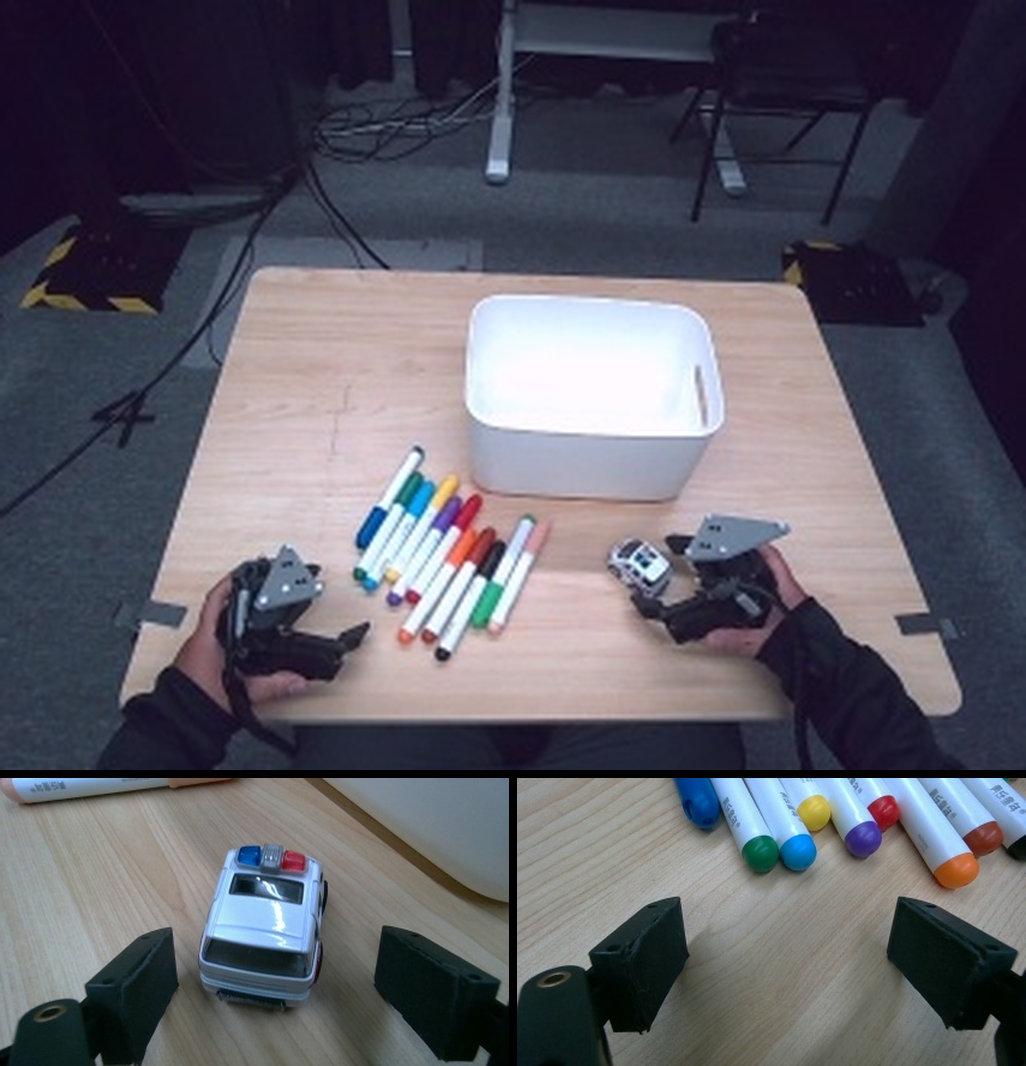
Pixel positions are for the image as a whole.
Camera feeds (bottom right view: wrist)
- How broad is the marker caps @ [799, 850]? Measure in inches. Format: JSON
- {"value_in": 0.6}
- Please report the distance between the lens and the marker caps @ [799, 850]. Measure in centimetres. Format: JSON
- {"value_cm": 10.6}
